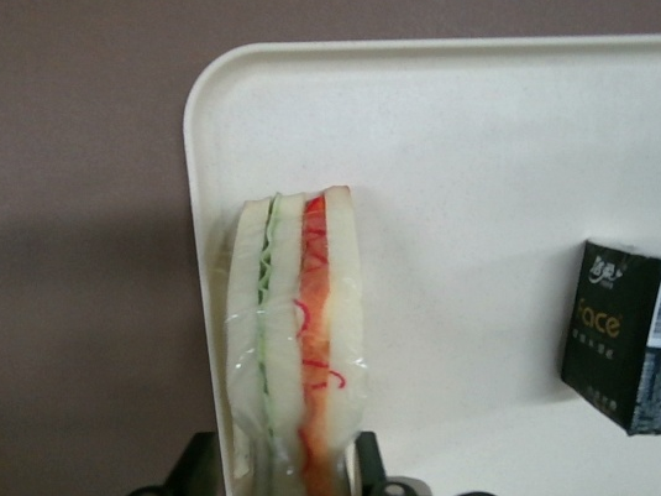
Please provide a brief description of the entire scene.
A white tray with rounded corners rests on a plain brown surface. A sandwich in clear wrapping lies near the left side of the tray, with dark gripper jaws at the lower edge of the view. A black package with printed lettering sits on the right.

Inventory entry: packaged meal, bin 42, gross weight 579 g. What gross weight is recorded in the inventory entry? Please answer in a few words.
579 g

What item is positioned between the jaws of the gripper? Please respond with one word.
Sandwich

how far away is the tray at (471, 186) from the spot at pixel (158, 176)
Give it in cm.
14.1

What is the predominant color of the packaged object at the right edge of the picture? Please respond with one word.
Black

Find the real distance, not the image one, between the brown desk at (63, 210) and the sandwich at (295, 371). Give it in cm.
13.8

